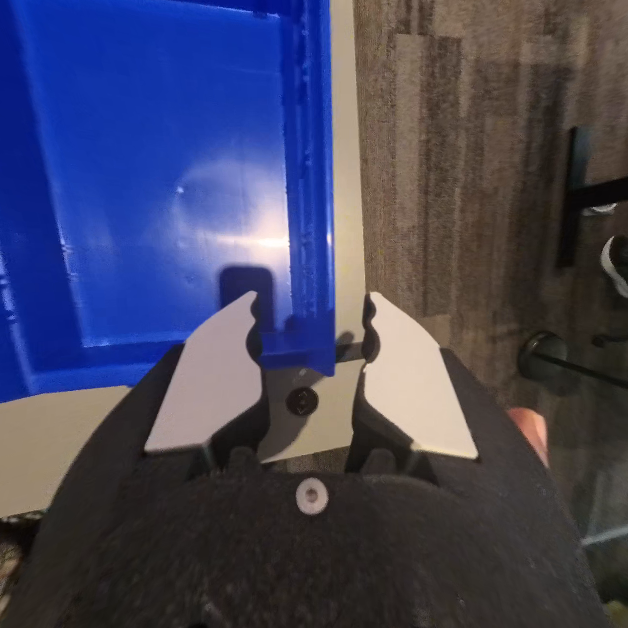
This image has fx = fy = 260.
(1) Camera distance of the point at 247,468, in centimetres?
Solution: 5.6 cm
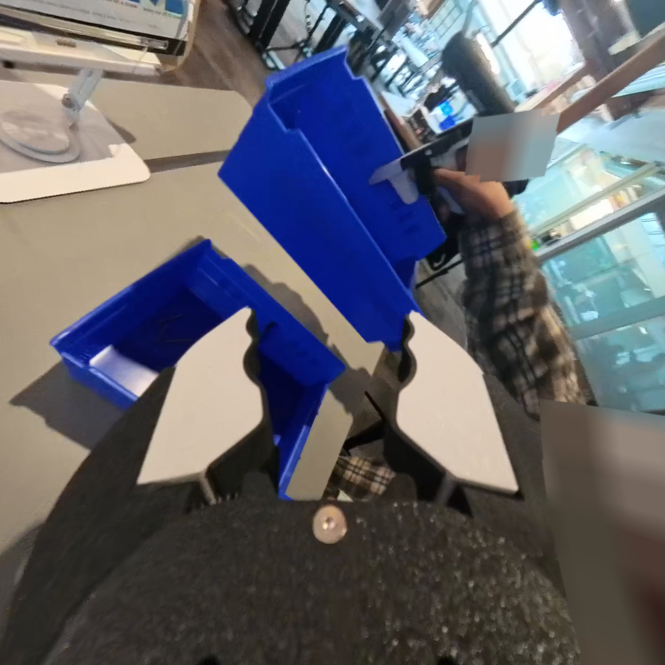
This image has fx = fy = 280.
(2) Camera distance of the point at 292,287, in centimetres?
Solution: 60.1 cm
